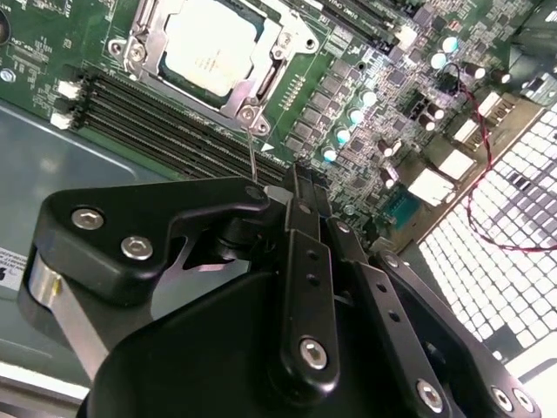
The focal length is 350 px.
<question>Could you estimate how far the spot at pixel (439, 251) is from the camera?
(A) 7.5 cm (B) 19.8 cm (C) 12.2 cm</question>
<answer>(B)</answer>
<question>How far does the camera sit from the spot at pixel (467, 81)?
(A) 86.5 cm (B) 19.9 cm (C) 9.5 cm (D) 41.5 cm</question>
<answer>(B)</answer>
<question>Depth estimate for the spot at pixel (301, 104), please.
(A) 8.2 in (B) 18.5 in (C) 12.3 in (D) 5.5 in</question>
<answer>(A)</answer>
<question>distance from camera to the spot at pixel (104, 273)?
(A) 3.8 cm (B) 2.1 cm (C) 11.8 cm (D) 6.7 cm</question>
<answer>(D)</answer>
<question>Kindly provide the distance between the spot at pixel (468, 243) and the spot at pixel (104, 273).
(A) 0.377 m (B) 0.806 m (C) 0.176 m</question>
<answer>(C)</answer>
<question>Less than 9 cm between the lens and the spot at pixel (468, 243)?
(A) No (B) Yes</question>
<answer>(A)</answer>
